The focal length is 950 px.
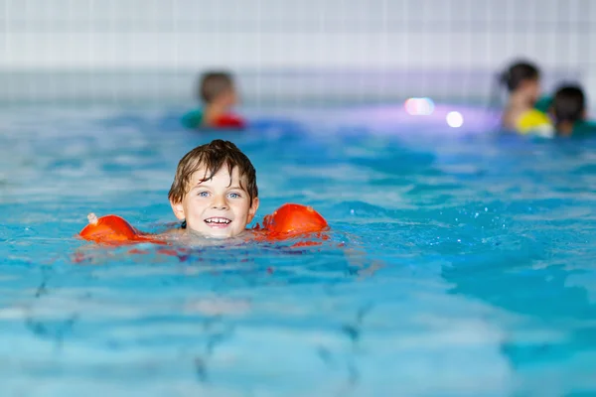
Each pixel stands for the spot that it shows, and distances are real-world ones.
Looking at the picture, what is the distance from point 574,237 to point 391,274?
1064mm

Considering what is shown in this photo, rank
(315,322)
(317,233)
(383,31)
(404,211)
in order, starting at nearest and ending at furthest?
(315,322) → (317,233) → (404,211) → (383,31)

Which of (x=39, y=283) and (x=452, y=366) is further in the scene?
(x=39, y=283)

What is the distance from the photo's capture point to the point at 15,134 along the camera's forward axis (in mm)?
7734

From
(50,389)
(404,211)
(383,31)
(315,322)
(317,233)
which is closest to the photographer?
(50,389)

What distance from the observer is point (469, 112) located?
377 inches

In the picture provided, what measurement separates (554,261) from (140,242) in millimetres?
1527

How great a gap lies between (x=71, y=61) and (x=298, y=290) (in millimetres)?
8640

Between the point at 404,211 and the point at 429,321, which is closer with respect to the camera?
the point at 429,321

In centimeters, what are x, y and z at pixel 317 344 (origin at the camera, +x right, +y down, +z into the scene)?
(5, 38, 248)

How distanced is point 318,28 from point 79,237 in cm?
770

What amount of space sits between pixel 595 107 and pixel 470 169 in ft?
15.9

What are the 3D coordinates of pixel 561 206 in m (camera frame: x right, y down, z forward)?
(1.30, 0.04, 4.68)

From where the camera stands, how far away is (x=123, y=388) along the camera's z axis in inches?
87.7

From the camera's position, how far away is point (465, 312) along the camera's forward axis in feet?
9.09

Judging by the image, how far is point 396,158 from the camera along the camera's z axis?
6.61 meters

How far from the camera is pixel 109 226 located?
3490 mm

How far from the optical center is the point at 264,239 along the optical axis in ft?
11.9

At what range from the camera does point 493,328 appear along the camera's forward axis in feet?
8.61

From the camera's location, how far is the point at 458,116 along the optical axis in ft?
30.3

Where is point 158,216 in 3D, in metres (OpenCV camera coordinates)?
(-0.68, 0.09, 4.61)

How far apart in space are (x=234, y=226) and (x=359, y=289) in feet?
2.19

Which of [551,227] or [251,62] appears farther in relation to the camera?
[251,62]
